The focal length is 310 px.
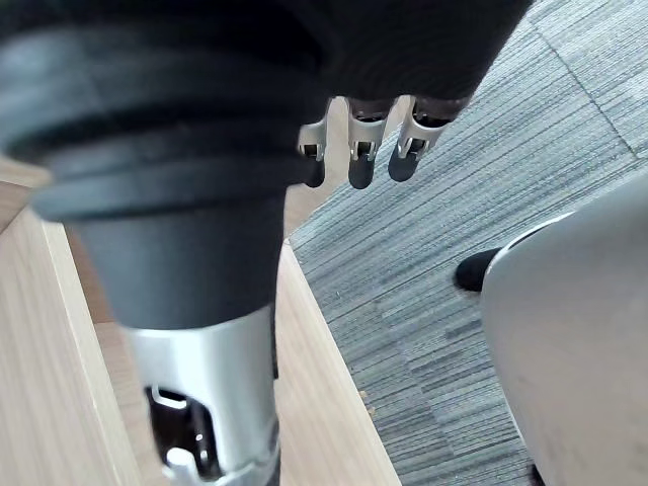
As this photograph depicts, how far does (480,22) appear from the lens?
0.07 meters

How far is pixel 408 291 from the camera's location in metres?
0.58

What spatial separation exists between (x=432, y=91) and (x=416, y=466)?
66.2 cm

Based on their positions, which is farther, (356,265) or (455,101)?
(356,265)

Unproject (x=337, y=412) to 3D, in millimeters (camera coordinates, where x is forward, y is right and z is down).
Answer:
(561, 39, 291)

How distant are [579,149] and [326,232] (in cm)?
45.5

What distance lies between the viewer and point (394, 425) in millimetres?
581

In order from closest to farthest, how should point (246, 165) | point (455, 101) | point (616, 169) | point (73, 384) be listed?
point (246, 165) → point (455, 101) → point (73, 384) → point (616, 169)

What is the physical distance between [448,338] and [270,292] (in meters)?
0.56

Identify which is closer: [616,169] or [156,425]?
[156,425]

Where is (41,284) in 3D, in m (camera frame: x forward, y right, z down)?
(0.263, -0.241, 0.025)

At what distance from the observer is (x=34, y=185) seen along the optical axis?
250mm

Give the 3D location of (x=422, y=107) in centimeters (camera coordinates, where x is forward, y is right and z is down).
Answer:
(11.8, 4.1, -5.7)

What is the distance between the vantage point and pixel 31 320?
0.27 metres

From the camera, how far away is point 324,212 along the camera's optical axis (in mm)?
668

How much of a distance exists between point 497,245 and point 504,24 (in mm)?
534

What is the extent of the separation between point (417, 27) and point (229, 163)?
0.172 feet

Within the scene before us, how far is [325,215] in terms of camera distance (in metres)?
0.67

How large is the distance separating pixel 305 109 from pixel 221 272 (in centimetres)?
3.7

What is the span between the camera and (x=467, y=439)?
529mm

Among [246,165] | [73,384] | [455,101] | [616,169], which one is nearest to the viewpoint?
[246,165]

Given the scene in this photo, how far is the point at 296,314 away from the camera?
61.0 centimetres
